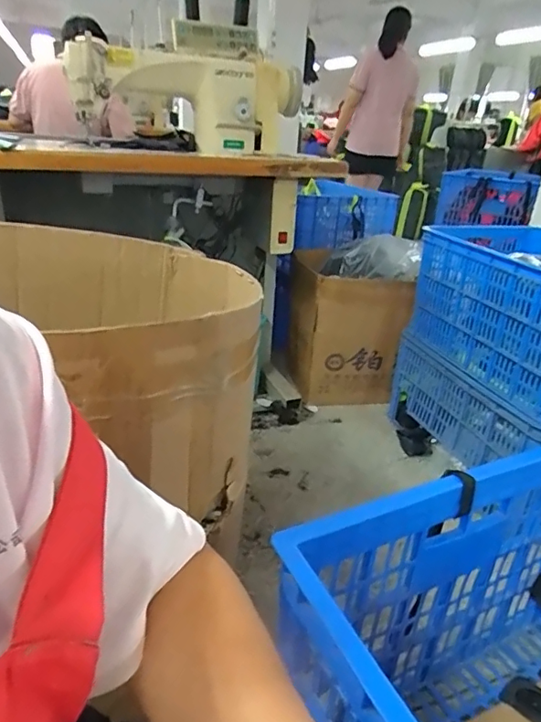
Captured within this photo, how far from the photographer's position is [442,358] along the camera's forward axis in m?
1.348

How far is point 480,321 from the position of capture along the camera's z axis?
1212mm

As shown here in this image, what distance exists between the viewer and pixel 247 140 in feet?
4.331

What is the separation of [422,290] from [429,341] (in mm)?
142

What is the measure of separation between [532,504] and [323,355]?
0.880m

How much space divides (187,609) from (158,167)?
1151 mm

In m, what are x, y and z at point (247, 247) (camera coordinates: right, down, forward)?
(-0.070, -0.341, 1.542)

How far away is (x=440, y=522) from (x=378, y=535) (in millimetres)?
106

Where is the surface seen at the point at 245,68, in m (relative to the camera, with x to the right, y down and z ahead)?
(-0.062, -0.725, 1.275)

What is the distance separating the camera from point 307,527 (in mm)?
580

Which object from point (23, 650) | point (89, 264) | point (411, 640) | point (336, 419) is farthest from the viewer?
point (336, 419)

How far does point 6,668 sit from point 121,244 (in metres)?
0.863

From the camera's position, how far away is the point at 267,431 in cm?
151.9

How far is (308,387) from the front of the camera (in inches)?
65.12

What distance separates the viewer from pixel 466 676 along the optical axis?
2.856 feet

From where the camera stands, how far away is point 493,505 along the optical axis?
738 mm

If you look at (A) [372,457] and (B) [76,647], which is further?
(A) [372,457]

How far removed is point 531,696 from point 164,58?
1.517 metres

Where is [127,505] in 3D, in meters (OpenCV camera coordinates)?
(-0.085, 0.086, 0.307)

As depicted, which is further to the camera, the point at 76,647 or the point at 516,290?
the point at 516,290

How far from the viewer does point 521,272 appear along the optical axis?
1.072m

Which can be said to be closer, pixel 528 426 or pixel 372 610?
pixel 372 610

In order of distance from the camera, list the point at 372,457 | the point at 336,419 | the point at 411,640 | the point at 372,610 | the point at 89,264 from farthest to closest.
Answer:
the point at 336,419, the point at 372,457, the point at 89,264, the point at 411,640, the point at 372,610
